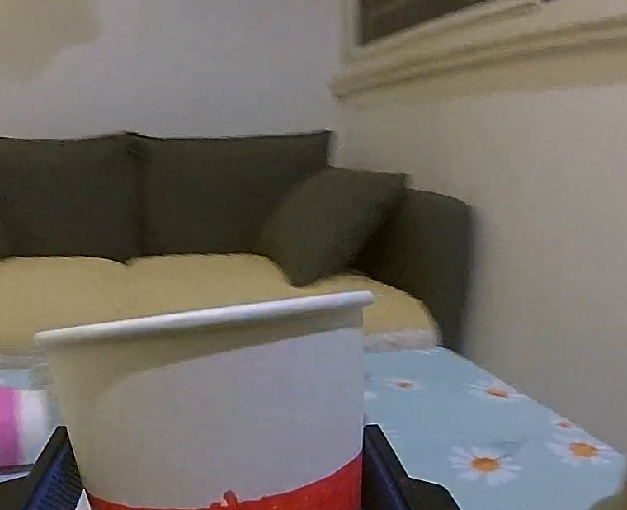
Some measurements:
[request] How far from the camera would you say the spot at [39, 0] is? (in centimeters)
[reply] 124.4
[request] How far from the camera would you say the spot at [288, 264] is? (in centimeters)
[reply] 110.2
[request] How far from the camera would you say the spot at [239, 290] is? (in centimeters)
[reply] 98.0
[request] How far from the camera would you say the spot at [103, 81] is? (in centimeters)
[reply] 135.7
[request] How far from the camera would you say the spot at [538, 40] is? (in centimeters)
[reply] 80.3
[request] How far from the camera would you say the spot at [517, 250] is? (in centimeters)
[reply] 91.4
